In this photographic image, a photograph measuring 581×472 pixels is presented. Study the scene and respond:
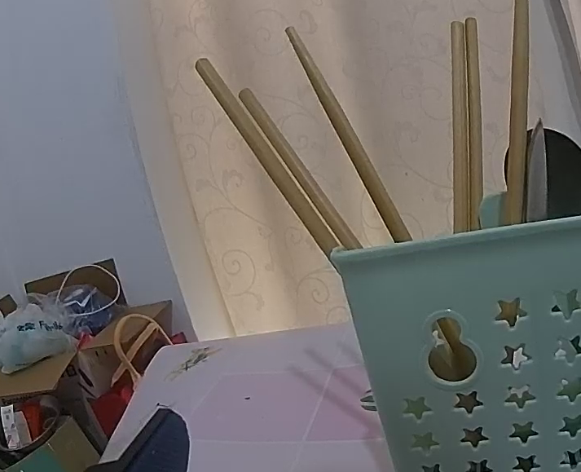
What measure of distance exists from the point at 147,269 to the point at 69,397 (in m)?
0.421

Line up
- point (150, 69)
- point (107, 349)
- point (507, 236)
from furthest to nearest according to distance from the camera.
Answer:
1. point (150, 69)
2. point (107, 349)
3. point (507, 236)

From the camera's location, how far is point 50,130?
138.4 cm

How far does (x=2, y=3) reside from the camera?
1397 mm

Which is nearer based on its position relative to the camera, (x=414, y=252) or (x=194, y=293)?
(x=414, y=252)

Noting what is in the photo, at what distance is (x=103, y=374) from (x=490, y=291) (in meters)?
1.168

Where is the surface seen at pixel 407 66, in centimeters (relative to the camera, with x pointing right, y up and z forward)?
(28.5, 44.1, 121.2)

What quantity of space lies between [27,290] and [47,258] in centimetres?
13.8

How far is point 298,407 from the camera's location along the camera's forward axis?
12.46 inches

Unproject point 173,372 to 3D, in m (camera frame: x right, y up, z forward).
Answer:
(-0.106, -0.117, 0.423)

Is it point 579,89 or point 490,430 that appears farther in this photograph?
point 579,89

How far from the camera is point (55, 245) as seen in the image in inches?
55.31

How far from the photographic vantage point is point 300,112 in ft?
4.287

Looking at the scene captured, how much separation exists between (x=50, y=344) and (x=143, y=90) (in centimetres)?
75.7

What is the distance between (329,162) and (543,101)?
1.938 feet

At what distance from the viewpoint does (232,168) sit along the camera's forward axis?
1424 mm

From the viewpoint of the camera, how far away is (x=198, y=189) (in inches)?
58.00

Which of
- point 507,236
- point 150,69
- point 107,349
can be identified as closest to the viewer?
point 507,236

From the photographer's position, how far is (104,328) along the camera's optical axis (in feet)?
3.957

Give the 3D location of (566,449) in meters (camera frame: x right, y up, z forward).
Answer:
(0.082, -0.065, 0.125)

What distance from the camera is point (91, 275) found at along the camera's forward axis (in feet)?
4.422

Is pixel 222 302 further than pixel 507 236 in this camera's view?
Yes

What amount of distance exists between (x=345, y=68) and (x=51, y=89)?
2.922 feet
